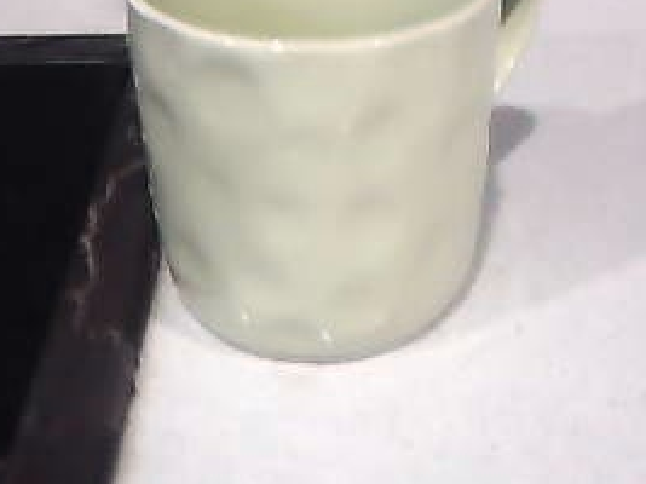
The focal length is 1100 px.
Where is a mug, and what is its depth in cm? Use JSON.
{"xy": [325, 47], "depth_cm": 23.4}
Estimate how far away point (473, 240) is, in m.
0.294
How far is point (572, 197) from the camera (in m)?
0.338
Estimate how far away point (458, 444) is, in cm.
25.5
